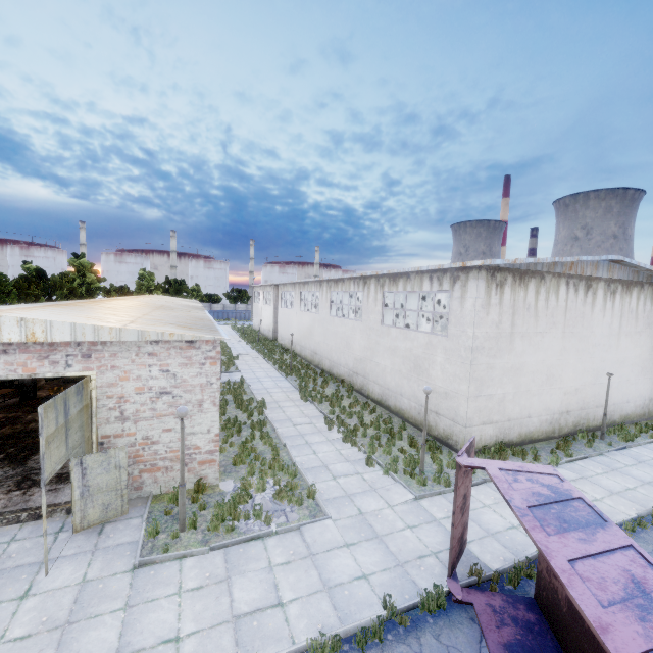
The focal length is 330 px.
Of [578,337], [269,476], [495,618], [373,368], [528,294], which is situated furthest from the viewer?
[373,368]

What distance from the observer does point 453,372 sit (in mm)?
14273

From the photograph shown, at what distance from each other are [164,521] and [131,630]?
10.1 feet

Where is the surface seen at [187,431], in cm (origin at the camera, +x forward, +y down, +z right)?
(1059, 339, -452)

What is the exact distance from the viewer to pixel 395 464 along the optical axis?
499 inches

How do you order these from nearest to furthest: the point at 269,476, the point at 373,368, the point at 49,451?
the point at 49,451, the point at 269,476, the point at 373,368

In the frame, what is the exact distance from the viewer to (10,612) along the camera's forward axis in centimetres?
649

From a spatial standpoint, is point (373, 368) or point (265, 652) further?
point (373, 368)

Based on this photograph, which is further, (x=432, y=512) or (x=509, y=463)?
(x=432, y=512)

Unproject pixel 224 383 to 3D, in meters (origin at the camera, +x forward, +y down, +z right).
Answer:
(23.62, 4.10, -7.35)

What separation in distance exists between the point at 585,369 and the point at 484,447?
7208 mm

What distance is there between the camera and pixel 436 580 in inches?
301

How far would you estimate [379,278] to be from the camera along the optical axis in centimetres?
1995

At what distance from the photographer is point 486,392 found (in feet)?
45.6

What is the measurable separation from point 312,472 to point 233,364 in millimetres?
18947

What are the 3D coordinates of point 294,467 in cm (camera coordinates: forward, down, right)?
(1238, 536, -122)

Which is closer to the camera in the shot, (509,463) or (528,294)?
(509,463)

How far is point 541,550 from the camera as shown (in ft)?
14.7

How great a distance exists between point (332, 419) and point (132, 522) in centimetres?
947

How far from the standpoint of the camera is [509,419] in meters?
14.6

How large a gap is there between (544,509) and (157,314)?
1576 cm

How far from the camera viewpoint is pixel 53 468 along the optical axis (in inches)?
293

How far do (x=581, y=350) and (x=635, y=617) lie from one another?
15.7 meters
